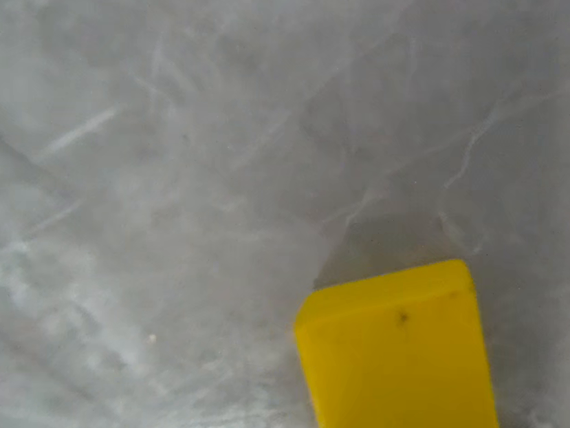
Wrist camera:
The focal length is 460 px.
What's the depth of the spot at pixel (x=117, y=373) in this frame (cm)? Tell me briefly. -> It's about 10.1 centimeters away.
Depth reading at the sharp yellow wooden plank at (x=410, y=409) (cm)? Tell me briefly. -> It's 7.2 centimeters away.
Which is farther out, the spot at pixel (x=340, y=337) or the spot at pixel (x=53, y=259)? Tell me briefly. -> I'd go with the spot at pixel (x=53, y=259).
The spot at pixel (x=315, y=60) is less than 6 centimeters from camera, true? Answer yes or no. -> No
